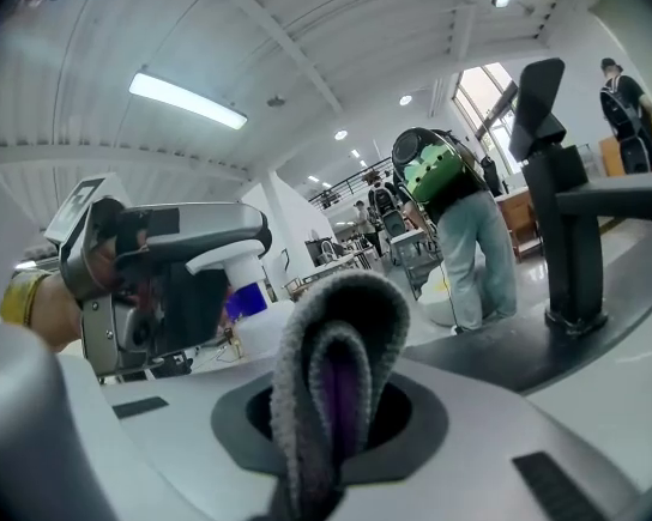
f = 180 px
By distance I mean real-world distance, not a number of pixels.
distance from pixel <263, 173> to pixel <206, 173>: 0.91 m
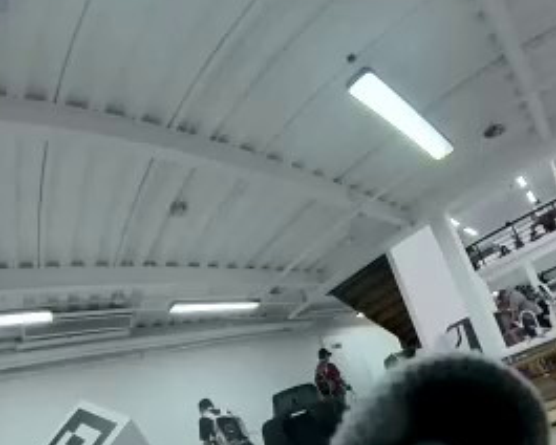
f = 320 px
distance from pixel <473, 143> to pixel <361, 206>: 1.36 m
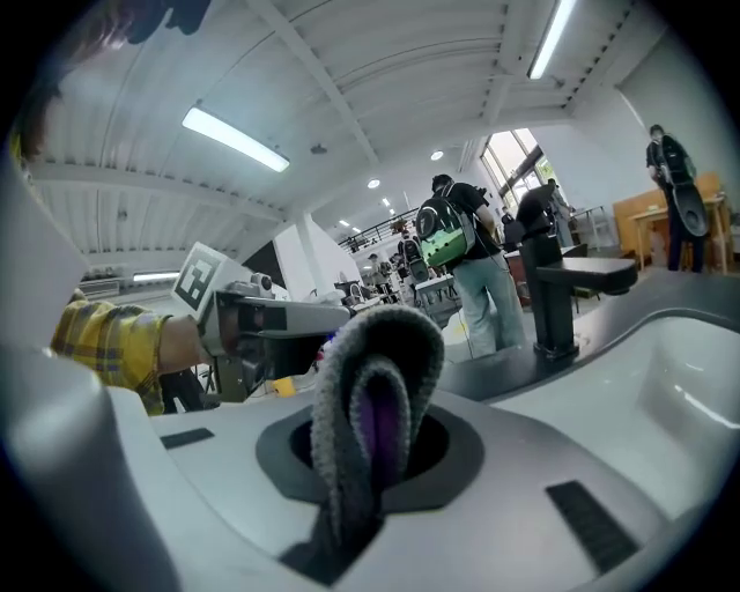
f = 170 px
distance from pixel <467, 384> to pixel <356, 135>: 2.57 m
